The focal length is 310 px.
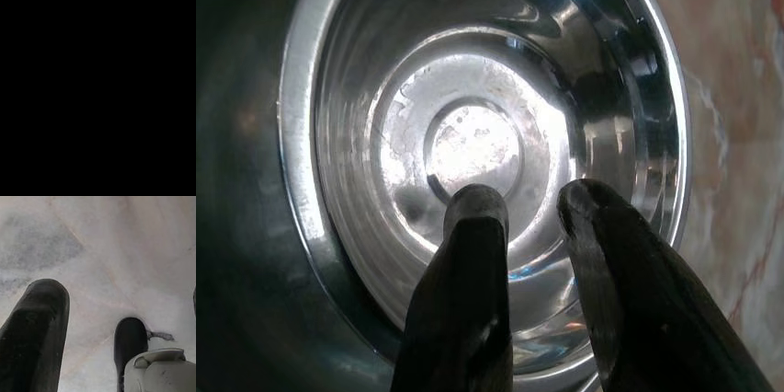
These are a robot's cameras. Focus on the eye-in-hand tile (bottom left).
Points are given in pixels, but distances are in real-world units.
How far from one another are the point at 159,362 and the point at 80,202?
0.452 metres

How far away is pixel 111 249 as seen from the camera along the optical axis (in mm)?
667

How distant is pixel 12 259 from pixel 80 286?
159 mm

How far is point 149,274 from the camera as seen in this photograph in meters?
0.663

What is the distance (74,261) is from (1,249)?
160 millimetres

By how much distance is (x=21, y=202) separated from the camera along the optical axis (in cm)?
67.7

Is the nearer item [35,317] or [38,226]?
[35,317]

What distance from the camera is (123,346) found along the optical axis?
0.616 metres

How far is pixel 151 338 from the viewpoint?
66.7 centimetres

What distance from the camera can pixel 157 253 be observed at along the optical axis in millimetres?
664

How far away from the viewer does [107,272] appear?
0.667 meters

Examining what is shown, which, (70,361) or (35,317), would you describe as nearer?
(35,317)

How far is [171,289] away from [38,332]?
616mm

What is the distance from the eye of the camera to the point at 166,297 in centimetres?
66.2

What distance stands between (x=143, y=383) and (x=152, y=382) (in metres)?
0.018

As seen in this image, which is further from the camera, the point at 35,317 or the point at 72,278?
the point at 72,278

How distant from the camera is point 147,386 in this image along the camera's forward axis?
281 millimetres

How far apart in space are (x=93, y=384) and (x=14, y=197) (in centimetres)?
43.5

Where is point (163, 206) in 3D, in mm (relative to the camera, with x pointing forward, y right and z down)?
(666, 141, -190)

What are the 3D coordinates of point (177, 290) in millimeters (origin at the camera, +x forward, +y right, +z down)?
(661, 169, -7)

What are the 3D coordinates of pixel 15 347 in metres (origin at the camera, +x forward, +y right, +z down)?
(0.065, -0.017, 0.011)
